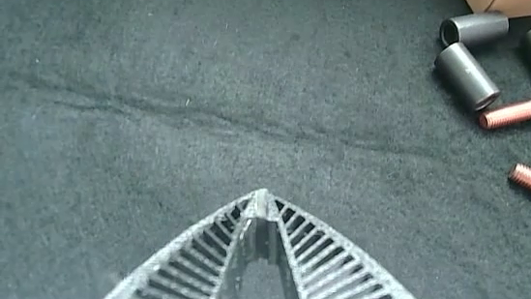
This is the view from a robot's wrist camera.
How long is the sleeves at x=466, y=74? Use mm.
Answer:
35
